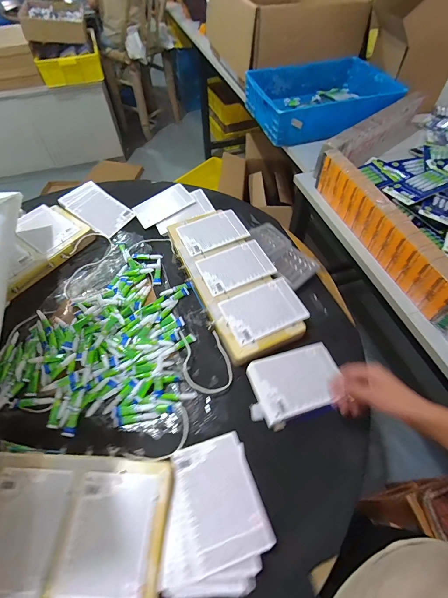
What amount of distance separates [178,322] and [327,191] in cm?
59.0

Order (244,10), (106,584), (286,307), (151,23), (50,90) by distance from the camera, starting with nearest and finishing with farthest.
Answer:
(106,584)
(286,307)
(244,10)
(50,90)
(151,23)

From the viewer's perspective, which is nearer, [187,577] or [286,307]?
[187,577]

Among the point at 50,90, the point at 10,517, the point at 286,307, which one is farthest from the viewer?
the point at 50,90

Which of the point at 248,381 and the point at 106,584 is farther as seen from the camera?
the point at 248,381

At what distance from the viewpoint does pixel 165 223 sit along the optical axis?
33.18 inches

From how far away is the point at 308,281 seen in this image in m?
0.73

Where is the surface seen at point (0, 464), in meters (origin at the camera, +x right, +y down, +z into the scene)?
(-0.364, 0.269, 0.478)

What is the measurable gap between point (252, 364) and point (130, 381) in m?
0.24

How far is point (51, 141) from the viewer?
2.16 m

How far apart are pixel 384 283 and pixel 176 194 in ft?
2.08

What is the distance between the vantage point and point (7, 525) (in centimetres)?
43.3

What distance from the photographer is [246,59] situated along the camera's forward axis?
126.1cm

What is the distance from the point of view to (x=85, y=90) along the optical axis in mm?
1949

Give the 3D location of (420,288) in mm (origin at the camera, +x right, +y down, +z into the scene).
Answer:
(429, -23, 643)

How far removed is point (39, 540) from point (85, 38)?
248.2 centimetres

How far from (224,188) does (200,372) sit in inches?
47.03

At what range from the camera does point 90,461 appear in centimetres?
48.1

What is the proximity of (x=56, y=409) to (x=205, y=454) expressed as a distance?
0.29 m

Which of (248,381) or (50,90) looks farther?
(50,90)

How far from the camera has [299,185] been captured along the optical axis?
3.189 ft

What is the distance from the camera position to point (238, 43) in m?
1.27

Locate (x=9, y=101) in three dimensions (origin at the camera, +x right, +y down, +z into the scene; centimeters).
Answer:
(-139.7, -128.6, 191.9)
